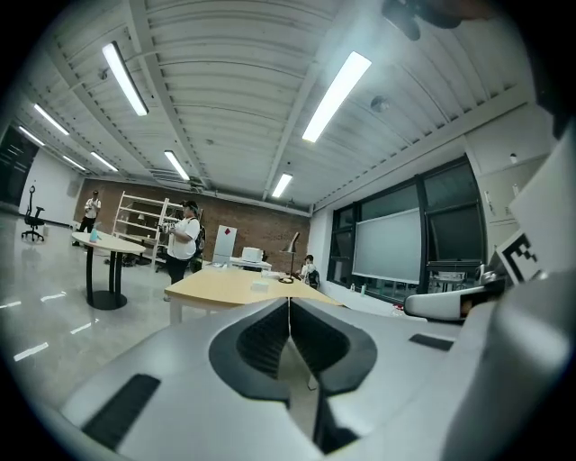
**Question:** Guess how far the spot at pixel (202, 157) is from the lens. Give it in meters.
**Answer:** ~2.74 metres.

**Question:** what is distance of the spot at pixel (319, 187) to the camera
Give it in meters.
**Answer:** ~3.62 metres.

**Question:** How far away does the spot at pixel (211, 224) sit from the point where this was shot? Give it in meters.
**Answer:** ~4.23 metres.

